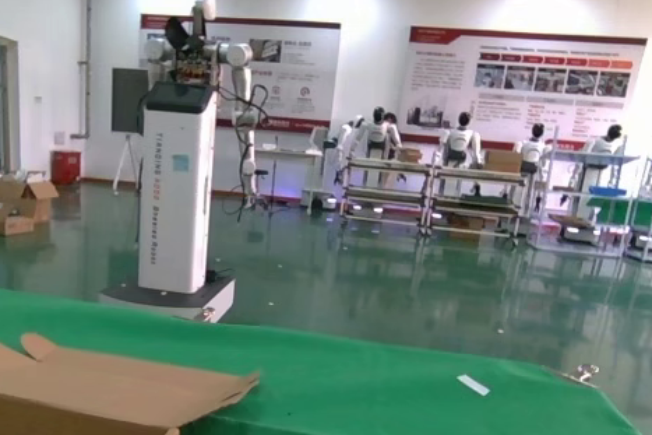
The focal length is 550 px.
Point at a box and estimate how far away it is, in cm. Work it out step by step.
Location: (500, 161)
Opposite edges: (487, 159), (521, 163)
Size in pixels = sqrt((521 - 487)**2 + (163 - 159)**2) = 34 px
True size ~ 34.7 cm
Depth = focal length * true size / size in pixels = 550 * 34.7 / 34 = 561.3 cm
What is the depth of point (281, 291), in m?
3.712
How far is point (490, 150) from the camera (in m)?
6.062
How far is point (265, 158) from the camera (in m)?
6.432
